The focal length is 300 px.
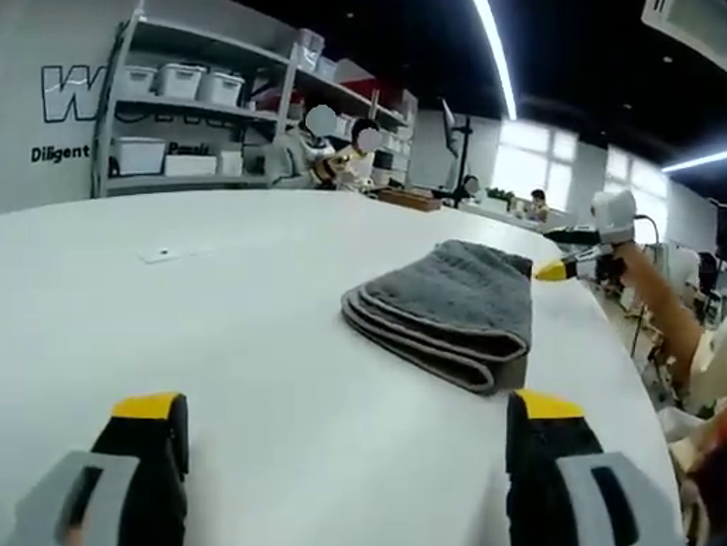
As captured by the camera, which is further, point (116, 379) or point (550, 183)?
point (550, 183)

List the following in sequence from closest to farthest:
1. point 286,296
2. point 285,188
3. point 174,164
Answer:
point 286,296, point 285,188, point 174,164

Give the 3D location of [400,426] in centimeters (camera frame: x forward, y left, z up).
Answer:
(15.5, -2.3, -8.8)

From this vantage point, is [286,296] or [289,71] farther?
[289,71]

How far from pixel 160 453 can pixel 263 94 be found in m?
3.338

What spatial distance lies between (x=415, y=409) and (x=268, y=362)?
0.101 metres

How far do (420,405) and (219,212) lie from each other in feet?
2.014

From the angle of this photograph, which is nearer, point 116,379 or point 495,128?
point 116,379

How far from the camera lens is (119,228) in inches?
15.40

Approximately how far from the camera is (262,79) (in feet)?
8.405

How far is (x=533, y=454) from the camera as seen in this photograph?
2.67 inches

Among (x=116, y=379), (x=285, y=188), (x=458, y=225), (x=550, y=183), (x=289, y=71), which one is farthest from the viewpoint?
(x=550, y=183)

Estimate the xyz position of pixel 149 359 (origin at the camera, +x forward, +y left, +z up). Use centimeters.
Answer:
(15.3, 13.9, -5.9)

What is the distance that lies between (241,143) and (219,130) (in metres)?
0.280

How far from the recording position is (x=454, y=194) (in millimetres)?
2189

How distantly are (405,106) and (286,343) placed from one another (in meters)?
5.407

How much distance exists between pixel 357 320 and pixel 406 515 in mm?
168

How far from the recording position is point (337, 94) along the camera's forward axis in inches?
119.67

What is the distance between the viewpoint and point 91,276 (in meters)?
0.223

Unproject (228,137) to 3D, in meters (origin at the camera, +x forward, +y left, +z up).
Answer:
(2.543, 1.333, 1.349)

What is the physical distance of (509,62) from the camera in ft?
9.887

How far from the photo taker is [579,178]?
4453 mm

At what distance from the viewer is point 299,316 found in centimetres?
25.7
